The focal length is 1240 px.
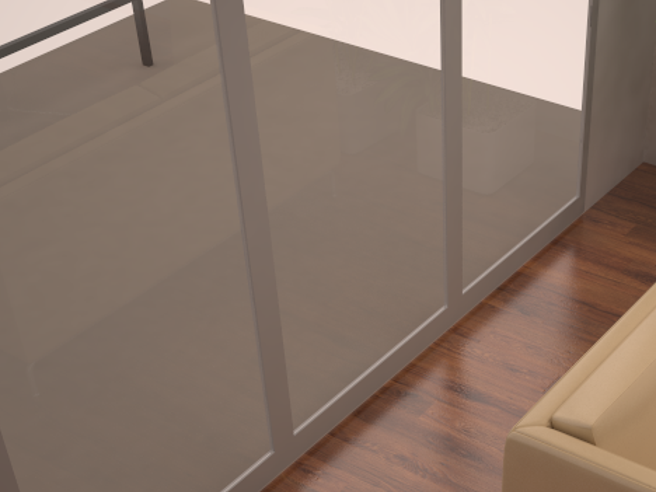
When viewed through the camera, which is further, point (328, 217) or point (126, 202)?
point (328, 217)

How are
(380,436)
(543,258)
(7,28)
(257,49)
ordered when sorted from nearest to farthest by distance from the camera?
1. (7,28)
2. (257,49)
3. (380,436)
4. (543,258)

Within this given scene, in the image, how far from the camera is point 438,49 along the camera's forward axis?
419cm

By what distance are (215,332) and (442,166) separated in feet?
3.85

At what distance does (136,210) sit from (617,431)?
1.36 m

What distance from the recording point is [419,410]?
14.5 feet

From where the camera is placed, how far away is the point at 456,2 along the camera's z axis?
419 centimetres

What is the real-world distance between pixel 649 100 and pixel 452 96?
1.76 m

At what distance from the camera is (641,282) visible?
5.03 meters

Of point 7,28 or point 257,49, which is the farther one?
point 257,49

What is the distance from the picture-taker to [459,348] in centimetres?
473

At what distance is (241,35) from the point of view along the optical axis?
11.2 ft

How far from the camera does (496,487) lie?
4.05 metres

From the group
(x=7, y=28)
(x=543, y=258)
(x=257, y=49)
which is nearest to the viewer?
(x=7, y=28)

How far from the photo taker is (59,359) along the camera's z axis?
3.22m

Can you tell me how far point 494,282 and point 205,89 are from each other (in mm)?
1980

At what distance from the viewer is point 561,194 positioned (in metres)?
5.27

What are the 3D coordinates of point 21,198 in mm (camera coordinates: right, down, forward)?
(-698, -101, 2992)

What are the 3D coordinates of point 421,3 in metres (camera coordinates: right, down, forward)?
(0.30, -0.76, 4.04)

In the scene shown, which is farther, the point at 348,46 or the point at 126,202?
the point at 348,46

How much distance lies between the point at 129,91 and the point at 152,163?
21 cm

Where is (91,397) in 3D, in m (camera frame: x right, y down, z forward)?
(-0.63, 0.40, 3.35)

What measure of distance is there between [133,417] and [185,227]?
1.80 feet
